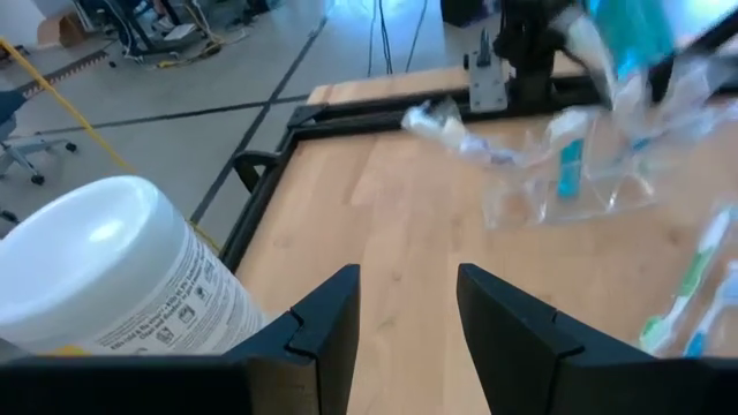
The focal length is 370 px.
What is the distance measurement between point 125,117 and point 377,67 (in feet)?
7.467

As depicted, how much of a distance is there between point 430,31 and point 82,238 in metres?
3.150

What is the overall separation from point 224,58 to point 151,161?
1625 millimetres

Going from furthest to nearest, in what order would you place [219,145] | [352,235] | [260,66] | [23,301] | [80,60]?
[80,60] > [260,66] > [219,145] > [352,235] > [23,301]

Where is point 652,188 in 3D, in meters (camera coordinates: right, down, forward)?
(0.294, -0.024, 0.388)

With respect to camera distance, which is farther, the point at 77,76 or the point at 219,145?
the point at 77,76

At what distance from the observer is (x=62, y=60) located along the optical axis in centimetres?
470.0

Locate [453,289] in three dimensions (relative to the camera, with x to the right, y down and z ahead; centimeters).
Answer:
(8.0, 7.7, 36.4)

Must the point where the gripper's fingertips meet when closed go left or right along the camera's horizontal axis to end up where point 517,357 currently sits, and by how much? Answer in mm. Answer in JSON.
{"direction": "right", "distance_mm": 18}

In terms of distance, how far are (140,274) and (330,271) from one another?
0.237 meters

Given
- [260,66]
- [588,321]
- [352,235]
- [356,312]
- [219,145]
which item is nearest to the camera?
[356,312]

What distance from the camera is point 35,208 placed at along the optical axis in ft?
8.196

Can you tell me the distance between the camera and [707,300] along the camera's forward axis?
0.984 ft

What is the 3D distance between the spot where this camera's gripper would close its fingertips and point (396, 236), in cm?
31.9

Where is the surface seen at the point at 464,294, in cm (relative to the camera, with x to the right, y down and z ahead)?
(2.5, 2.2, 10.0)

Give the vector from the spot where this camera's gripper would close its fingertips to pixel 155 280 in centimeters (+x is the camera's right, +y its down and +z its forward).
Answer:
(-12.9, 1.9, 9.3)

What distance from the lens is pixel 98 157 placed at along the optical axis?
2.796 metres

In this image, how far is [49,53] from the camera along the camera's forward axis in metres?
4.932

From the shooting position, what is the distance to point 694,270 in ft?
1.033

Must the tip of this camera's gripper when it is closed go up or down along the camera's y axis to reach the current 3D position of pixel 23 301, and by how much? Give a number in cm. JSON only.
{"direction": "down", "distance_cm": 2.5}

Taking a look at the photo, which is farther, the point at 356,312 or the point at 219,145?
the point at 219,145

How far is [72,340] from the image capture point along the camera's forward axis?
18.7 centimetres

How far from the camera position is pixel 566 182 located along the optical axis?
374 mm

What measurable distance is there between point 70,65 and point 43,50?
0.918 meters

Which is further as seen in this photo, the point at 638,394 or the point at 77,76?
the point at 77,76

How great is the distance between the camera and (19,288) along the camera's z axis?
186 mm

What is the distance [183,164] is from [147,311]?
2490 millimetres
